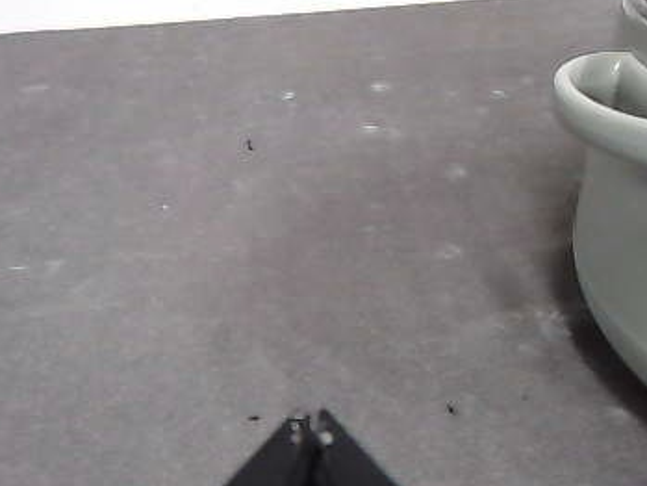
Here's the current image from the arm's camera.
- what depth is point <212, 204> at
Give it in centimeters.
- It's 45.4 cm away.
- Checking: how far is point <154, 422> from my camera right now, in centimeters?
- Maybe 31.0 cm.
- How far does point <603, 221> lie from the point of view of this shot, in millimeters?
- The camera is 293 mm from point <603, 221>.
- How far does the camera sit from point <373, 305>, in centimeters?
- About 36.8 cm from the camera.
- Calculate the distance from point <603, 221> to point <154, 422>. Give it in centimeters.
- Just about 17.6 cm.
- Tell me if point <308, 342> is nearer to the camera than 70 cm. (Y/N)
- Y
